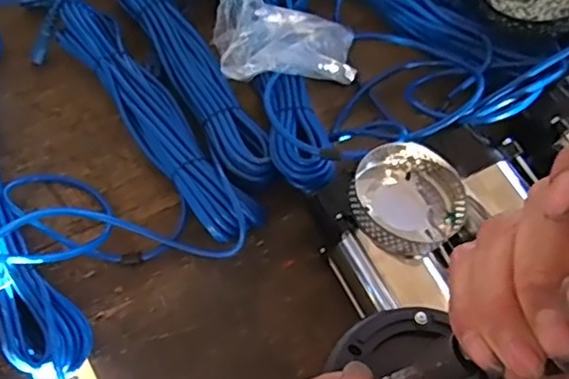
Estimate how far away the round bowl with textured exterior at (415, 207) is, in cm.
56.2
